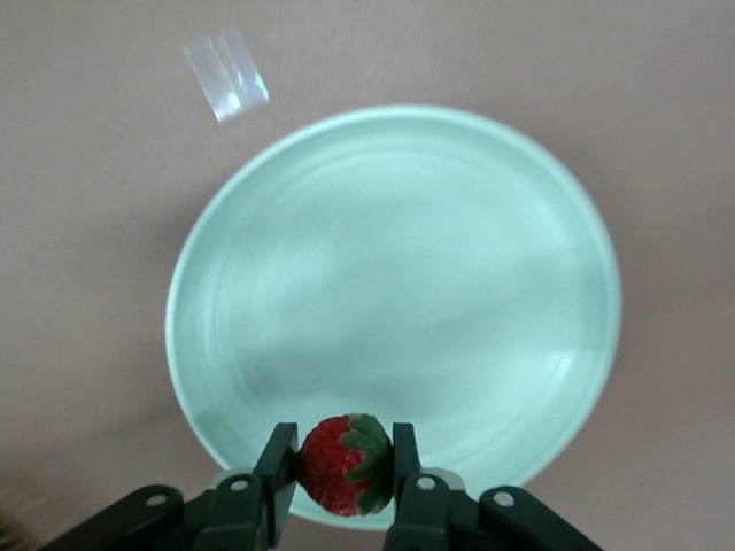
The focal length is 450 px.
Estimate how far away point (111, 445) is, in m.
0.22
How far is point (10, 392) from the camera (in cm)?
20.8
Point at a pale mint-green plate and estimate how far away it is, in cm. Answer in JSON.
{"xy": [404, 264], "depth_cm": 20.6}
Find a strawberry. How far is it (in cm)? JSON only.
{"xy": [346, 456], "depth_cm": 13.4}
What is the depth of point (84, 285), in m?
0.20
